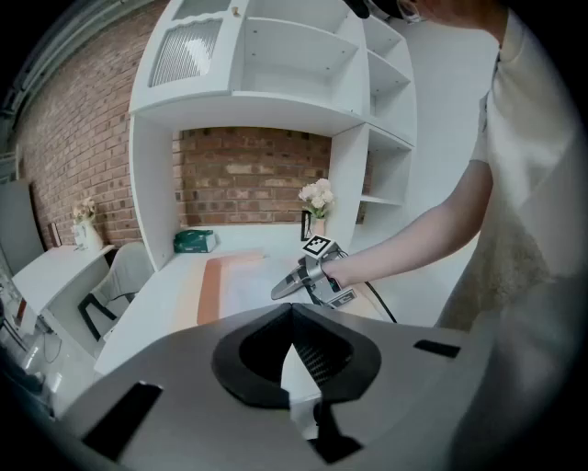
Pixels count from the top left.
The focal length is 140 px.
Q: Camera-to-point at [212, 289] range in millimetres? Number only.
A: 323
Q: Tell me the distance from the camera to the point at [369, 224]. (Unit: millimetres) Number only.
A: 706
Q: Which one is closer up, the point at [223, 125] or the point at [199, 206]?
A: point at [223, 125]
Q: Is the point at [408, 273] in front of the point at [346, 308], as seen from the camera? Yes or no?
A: No
Q: depth from camera for the point at [285, 272]
(Unit: millimetres) Number only.
A: 447
Q: What's the 3D distance the point at [285, 272] to the point at [369, 224] in millimetres? Number only.
A: 556
Q: Estimate, in the real 3D scene, the distance from the point at [212, 289] to the point at [408, 273]. (Unit: millimetres) Number only.
A: 696
